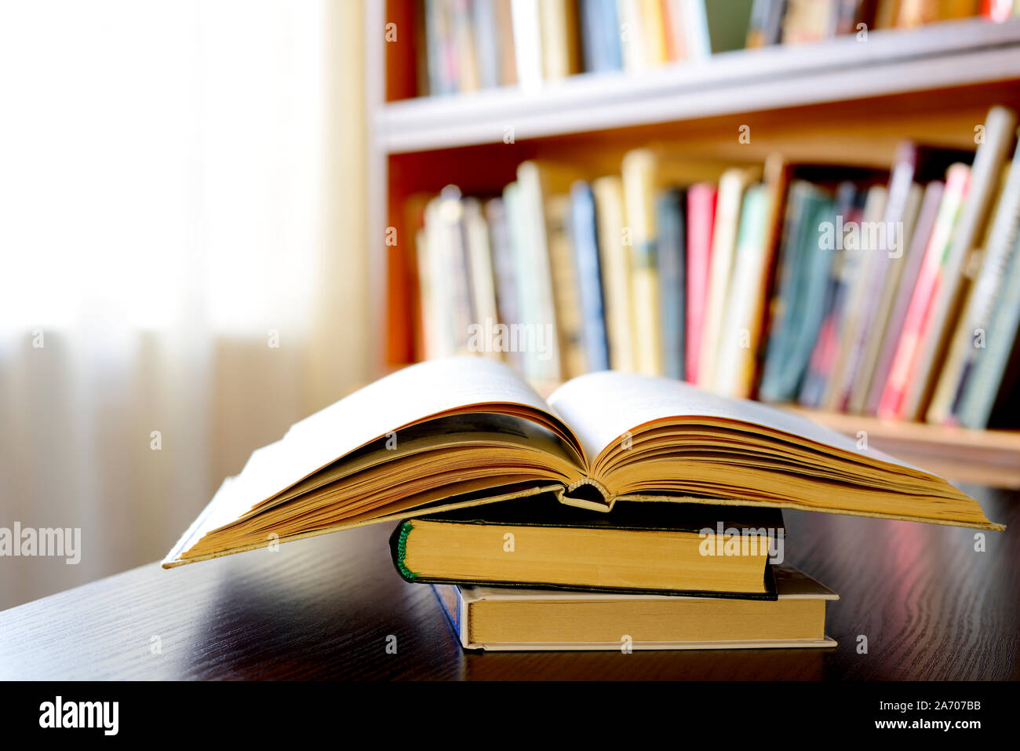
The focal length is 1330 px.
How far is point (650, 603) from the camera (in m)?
0.474
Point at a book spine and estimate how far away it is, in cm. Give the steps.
Position in the image: (879, 274)
Endpoints: (849, 410), (908, 143)
Size in the image = sqrt((908 - 849)^2 + (410 - 143)^2) = 273 px
True size ≈ 20.6 cm
Distance from the camera = focal length * true size / size in the image = 1330 * 20.6 / 273 = 100.4 cm
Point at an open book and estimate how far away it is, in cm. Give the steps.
Position in the image: (543, 454)
Endpoints: (218, 491), (978, 503)
Size in the image = sqrt((978 - 218)^2 + (503 - 491)^2) = 760 px
True size ≈ 27.2 cm
Distance from the camera = focal length * true size / size in the image = 1330 * 27.2 / 760 = 47.6 cm
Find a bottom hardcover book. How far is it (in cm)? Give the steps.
Position in the image: (638, 617)
Endpoints: (448, 617), (825, 617)
Size in the image = 825 - 448 = 377 px
True size ≈ 13.5 cm
Distance from the camera = focal length * true size / size in the image = 1330 * 13.5 / 377 = 47.6 cm
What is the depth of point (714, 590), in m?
0.473
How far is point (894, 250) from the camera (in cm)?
98.8
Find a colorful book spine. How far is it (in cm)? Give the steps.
Position in the image: (924, 294)
Endpoints: (887, 418), (963, 165)
Size in the image = sqrt((963 - 887)^2 + (418 - 165)^2) = 264 px
True size ≈ 19.2 cm
Distance from the camera = focal length * true size / size in the image = 1330 * 19.2 / 264 = 96.7 cm
